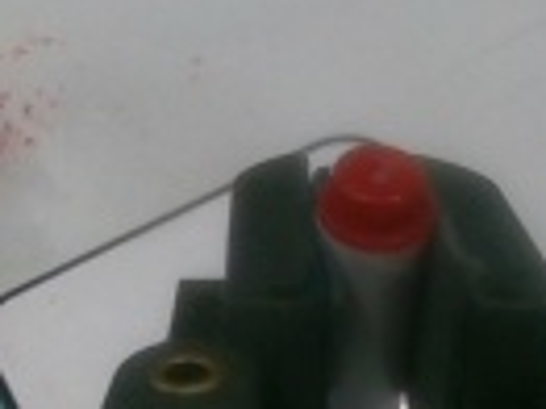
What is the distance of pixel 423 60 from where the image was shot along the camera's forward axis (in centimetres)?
38.7

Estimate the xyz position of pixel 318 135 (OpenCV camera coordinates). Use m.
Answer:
(0.018, -0.027, 0.356)

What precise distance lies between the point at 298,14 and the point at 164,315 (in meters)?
0.189

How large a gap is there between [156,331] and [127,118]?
123 mm

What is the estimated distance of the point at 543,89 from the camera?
0.362m

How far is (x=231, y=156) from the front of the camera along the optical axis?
35.3cm

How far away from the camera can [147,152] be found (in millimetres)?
361

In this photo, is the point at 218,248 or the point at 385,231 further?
the point at 218,248

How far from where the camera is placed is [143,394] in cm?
6.9

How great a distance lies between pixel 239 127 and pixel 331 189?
0.278 meters

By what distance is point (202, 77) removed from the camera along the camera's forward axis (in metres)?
0.397

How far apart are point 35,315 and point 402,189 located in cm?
23.2

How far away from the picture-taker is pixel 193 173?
0.347 meters

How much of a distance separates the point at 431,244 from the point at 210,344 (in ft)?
0.086

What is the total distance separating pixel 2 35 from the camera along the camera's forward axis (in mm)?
445

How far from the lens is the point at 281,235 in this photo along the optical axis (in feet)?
0.287

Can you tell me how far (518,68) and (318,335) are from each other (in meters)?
0.319

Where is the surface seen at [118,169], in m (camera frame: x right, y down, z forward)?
(-0.060, -0.014, 0.356)

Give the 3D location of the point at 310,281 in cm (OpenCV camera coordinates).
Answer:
(0.3, 0.7, 8.0)
